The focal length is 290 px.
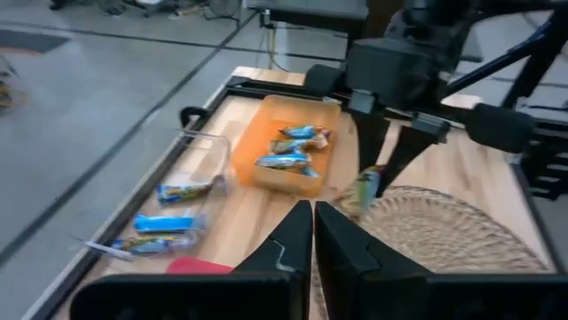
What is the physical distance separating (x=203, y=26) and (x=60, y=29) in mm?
1801

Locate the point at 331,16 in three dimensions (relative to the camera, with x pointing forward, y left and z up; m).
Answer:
(0.976, -0.154, 0.498)

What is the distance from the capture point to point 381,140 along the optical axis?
270 mm

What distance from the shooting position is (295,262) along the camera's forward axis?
0.202 feet

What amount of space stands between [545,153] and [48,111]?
10.130ft

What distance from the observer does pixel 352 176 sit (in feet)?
1.994

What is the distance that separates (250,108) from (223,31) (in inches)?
123.33

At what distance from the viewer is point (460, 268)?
0.457 m

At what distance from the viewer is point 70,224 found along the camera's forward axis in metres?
1.558

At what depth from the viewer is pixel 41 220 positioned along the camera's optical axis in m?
1.580

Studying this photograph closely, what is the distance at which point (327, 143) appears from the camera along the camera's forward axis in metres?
0.668

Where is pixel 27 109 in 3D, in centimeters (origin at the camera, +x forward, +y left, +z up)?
(234.3, 213.0, 43.5)

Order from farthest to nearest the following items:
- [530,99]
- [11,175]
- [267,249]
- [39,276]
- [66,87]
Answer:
[66,87] > [11,175] > [39,276] > [530,99] > [267,249]

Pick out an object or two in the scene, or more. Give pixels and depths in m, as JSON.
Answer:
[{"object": "bar", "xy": [367, 186], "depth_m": 0.240}]

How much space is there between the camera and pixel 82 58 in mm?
3013

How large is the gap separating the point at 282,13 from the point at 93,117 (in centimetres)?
195.6

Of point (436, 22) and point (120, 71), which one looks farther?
point (120, 71)

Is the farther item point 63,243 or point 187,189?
point 63,243
